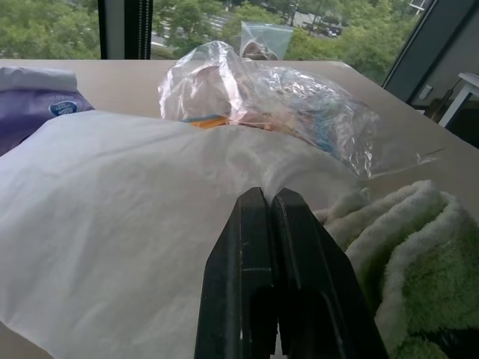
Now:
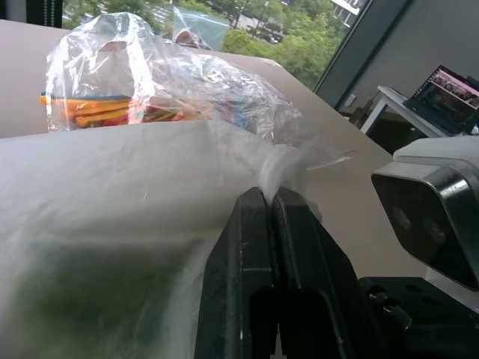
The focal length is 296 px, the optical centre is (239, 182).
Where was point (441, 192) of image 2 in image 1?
out of view
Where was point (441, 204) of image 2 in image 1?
out of view
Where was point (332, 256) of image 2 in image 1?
on the gripper
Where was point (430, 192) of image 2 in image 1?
out of view
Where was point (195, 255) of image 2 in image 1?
hidden
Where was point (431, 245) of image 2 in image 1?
out of view
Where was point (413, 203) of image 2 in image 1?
out of view
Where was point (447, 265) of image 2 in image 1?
out of view
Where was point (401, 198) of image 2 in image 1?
out of view
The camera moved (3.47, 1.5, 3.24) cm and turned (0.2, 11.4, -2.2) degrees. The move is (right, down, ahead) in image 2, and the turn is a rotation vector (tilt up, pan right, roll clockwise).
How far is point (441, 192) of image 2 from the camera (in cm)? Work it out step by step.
Match in image 1: out of view, so can't triangulate
Depth by eye ≈ 8.4 cm
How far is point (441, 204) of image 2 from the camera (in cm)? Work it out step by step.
Match in image 1: out of view, so can't triangulate
Depth by eye ≈ 8.4 cm
